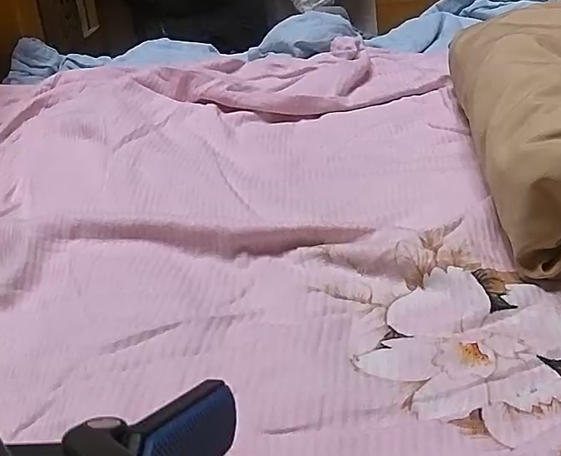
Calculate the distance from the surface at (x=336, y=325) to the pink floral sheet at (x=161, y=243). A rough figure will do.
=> About 13 centimetres, straight-line.
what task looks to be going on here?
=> Probably straightening or making a bed
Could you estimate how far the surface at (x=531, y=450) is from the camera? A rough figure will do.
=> It's roughly 21 centimetres from the lens.
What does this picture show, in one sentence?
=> A rumpled pink floral sheet spread out with a tan fabric bundle to the right, blue cloth behind it and a dark gripper part in the foreground.
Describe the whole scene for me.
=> A wrinkled pink striped sheet with a large white flower print covers most of the view. A tan, pillow-like bundle of fabric sits on the right, and light blue cloth is bunched along the far edge. Part of a black and blue gripper pokes in at the bottom left.
